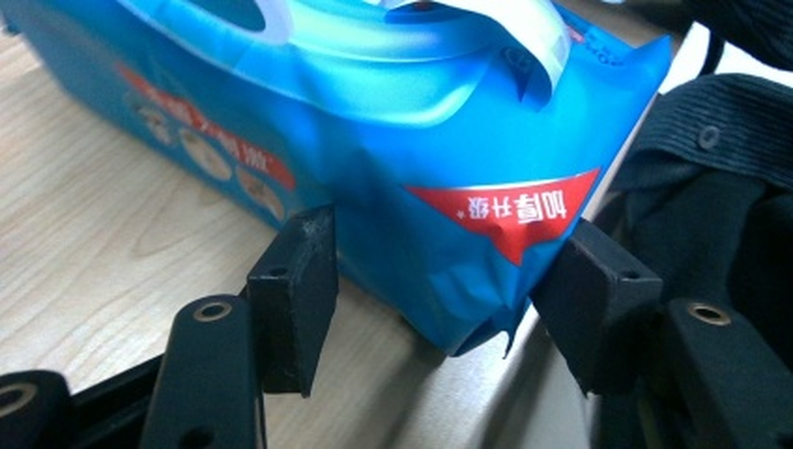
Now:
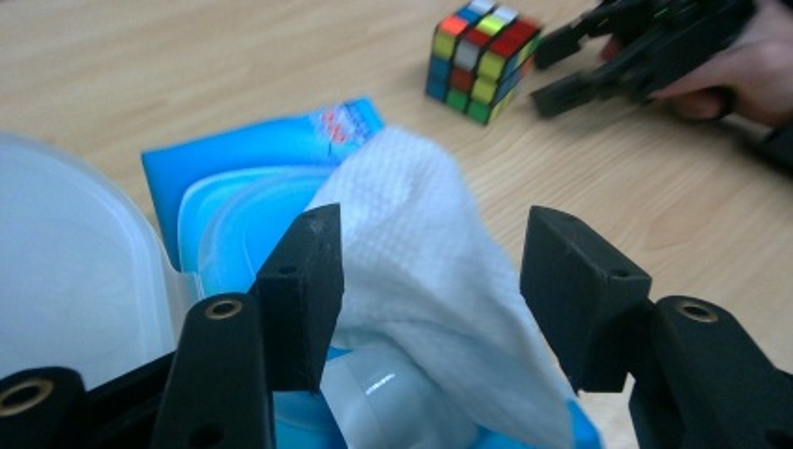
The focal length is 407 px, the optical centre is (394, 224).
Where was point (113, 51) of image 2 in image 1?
out of view
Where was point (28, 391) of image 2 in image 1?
on the gripper
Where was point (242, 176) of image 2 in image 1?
out of view
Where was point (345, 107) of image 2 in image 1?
out of view
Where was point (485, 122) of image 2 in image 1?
out of view
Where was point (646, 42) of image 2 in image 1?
out of view
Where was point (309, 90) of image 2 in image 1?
out of view
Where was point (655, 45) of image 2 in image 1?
out of view
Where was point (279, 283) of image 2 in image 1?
on the gripper
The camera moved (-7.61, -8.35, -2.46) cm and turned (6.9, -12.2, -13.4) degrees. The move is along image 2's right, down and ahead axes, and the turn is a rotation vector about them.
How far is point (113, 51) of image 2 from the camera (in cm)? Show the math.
Match in image 1: out of view, so can't triangulate
Depth ≈ 31.5 cm
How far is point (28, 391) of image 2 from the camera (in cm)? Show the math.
Match in image 1: it moves with the camera, so can't triangulate
Depth ≈ 5.5 cm
